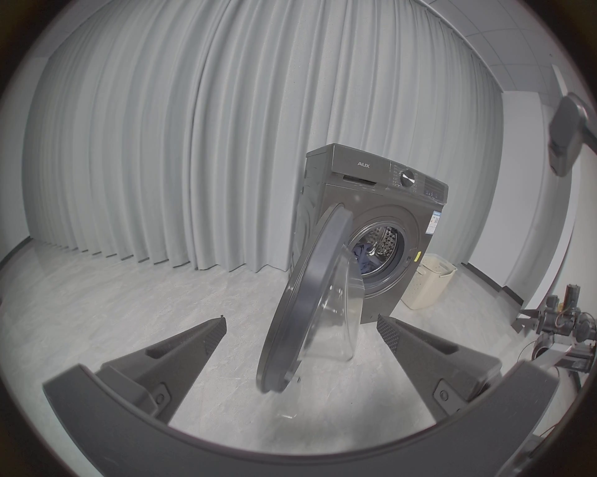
Prompt: Depth order question: does the point at <383, 209> come after the point at <377, 303> going away from the camera?
1) Yes
2) No
Response: 2

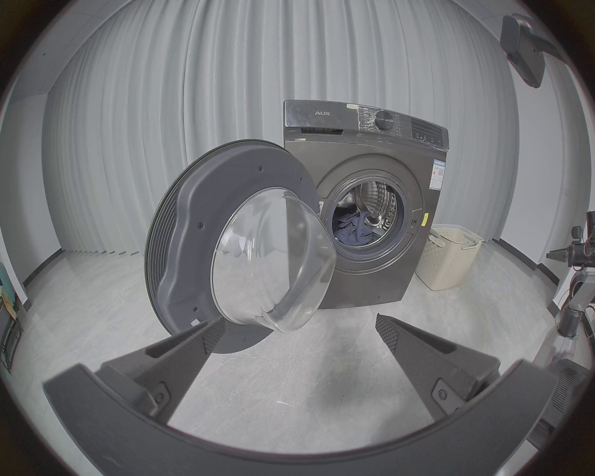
Prompt: Depth order question: does the point at <161, 315> come after the point at <331, 134> going away from the camera?
1) No
2) Yes
Response: 1

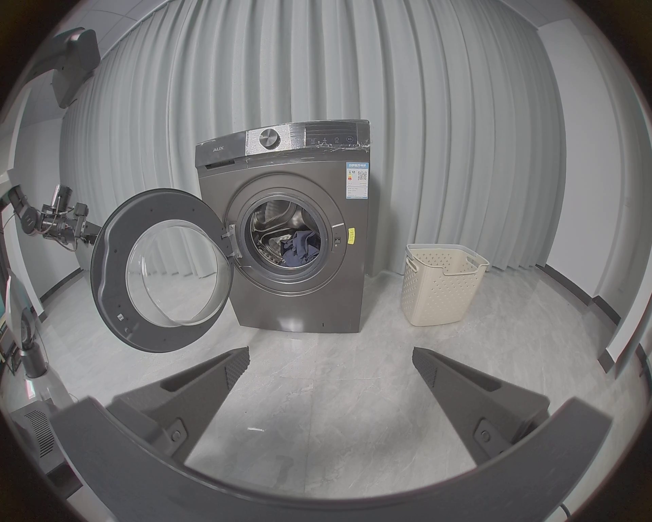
Prompt: Depth order question: does the point at <400, 189> come after the point at <245, 191> going away from the camera?
1) Yes
2) No
Response: 1

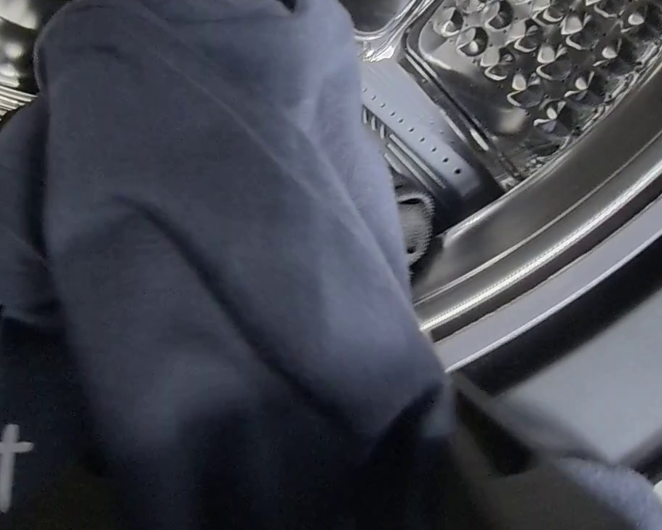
Prompt: Depth order question: does the point at <543, 329> come after the point at <476, 3> going away from the camera?
1) Yes
2) No
Response: 2

